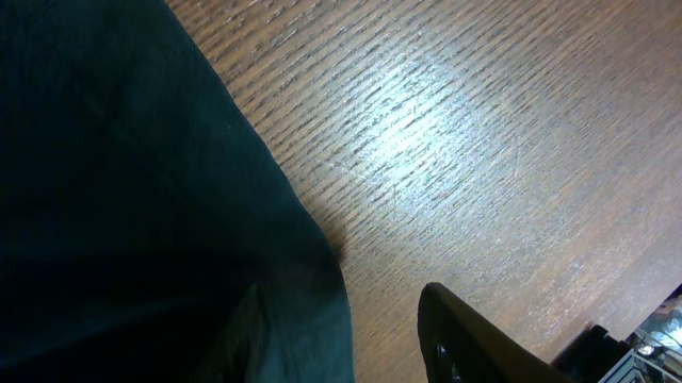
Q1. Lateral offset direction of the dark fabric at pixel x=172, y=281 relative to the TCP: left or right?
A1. left

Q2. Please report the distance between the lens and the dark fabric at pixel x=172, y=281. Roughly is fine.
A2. 8 centimeters

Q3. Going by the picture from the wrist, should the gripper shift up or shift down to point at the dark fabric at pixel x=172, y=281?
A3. up

